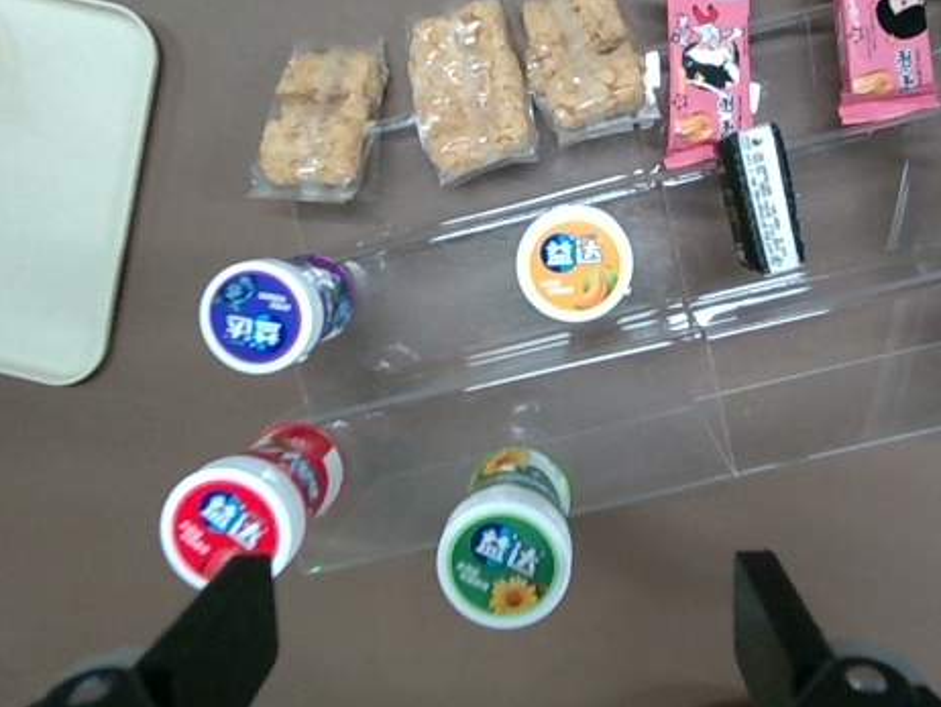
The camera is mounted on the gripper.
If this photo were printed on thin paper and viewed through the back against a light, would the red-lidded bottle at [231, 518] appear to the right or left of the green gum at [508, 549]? Right.
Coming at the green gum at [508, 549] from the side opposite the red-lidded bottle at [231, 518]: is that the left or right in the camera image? Right.
